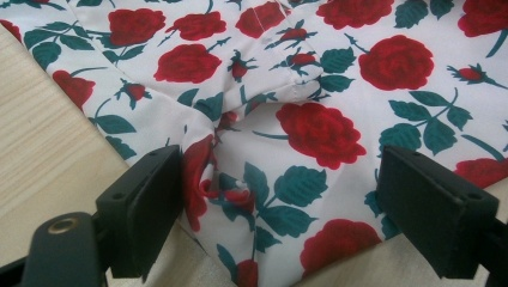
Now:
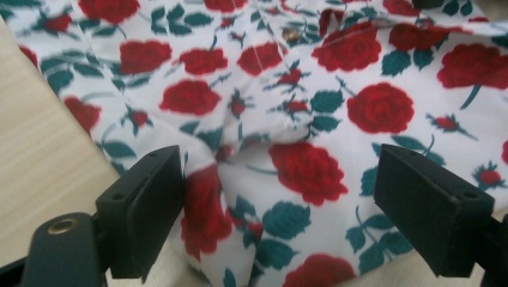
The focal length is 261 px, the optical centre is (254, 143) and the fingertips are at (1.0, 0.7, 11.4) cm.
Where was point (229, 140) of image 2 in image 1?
[232, 105]
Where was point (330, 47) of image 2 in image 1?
[336, 2]
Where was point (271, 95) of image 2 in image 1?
[274, 53]
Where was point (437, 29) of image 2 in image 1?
out of view
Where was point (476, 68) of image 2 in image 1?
[502, 12]
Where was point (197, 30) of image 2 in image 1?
out of view
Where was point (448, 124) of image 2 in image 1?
[473, 76]
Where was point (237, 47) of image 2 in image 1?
[235, 9]
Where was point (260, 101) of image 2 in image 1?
[263, 61]
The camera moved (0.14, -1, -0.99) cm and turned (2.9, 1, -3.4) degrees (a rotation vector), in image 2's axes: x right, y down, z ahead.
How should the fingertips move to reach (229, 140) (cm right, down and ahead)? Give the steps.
Match in image 1: (232, 105)
Lens distortion: small
Without the rotation = (232, 105) rotated by (-2.9, -1, 3.4) degrees = (229, 117)
Parallax in y = 117 - 140 = -23 px
Pixels from centre = 117 - 143 = -26 px
Depth = (focal length × move down - pixels from centre × move ahead) / parallax = (261 × (-1) - (-26) × (-0.99)) / (-23) = (-261 - 25.74) / (-23) = -286.74 / (-23) = 12.5 cm
Right of the camera = (x - centre x) × depth / focal length = (229 - 254) × 12.5 / 261 = -1.2 cm
Down from the camera = (y - centre y) × depth / focal length = (140 - 143) × 12.5 / 261 = -0.1 cm
From the fingertips = (right, down, depth) - fingertips = (-1.2, -0.1, 12.5) - (1.0, 0.7, 11.4) = (-2.2, -0.8, 1.1) cm
Would closing now pinch that exact spot? maybe
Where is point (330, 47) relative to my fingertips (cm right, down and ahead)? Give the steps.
Match in image 1: (336, 2)
Lens distortion: small
Without the rotation = (336, 2) rotated by (-2.9, -1, 3.4) degrees = (337, 24)
Parallax in y = 24 - 47 = -23 px
Pixels from centre = 24 - 143 = -119 px
Depth = (focal length × move down - pixels from centre × move ahead) / parallax = (261 × (-1) - (-119) × (-0.99)) / (-23) = (-261 - 117.81) / (-23) = -378.81 / (-23) = 16.5 cm
Right of the camera = (x - centre x) × depth / focal length = (330 - 254) × 16.5 / 261 = 4.8 cm
Down from the camera = (y - centre y) × depth / focal length = (47 - 143) × 16.5 / 261 = -6.1 cm
From the fingertips = (right, down, depth) - fingertips = (4.8, -6.1, 16.5) - (1.0, 0.7, 11.4) = (3.8, -6.8, 5.1) cm
Would closing now pinch that exact spot? no
